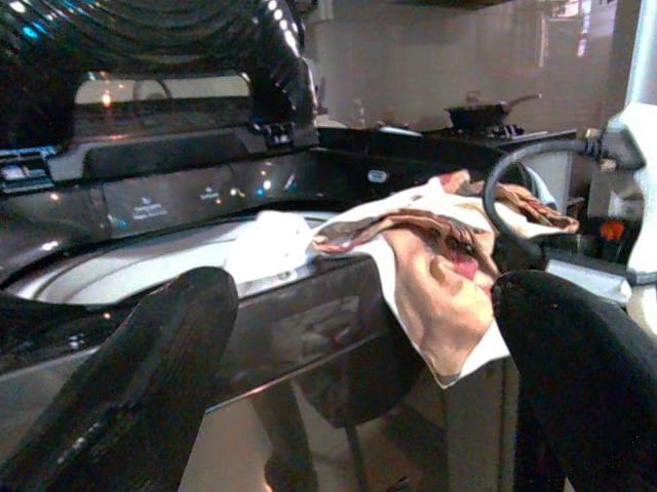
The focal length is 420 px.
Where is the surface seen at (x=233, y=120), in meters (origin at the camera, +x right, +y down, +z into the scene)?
(-0.141, -0.179, 0.601)

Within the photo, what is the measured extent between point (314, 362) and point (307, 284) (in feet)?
0.177

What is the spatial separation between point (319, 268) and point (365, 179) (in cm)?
38.4

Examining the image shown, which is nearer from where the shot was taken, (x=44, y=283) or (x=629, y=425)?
(x=629, y=425)

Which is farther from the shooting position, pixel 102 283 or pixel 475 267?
pixel 102 283

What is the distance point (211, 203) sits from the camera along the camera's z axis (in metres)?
0.624

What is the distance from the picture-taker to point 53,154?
0.481m

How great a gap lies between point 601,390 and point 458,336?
216 millimetres

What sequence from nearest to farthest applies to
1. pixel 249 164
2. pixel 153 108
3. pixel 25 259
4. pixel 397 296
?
pixel 397 296 < pixel 25 259 < pixel 153 108 < pixel 249 164

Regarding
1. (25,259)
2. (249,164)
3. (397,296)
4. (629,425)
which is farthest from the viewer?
(249,164)

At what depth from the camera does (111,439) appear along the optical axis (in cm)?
5.7

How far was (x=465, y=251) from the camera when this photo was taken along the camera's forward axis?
0.300m

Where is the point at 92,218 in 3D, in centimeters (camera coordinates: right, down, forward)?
(-30.3, -3.4, 52.9)

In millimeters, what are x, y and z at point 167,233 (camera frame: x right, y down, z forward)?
(-236, -17, 604)

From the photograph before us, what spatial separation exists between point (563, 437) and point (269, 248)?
0.874 feet

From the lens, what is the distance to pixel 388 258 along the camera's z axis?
11.31 inches

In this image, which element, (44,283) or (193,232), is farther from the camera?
(193,232)

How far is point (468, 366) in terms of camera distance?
278mm

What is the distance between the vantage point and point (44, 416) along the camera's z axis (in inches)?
2.26

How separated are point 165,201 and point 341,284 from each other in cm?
40.1

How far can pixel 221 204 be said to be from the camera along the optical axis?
633mm

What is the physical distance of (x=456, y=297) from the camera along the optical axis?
0.280 metres
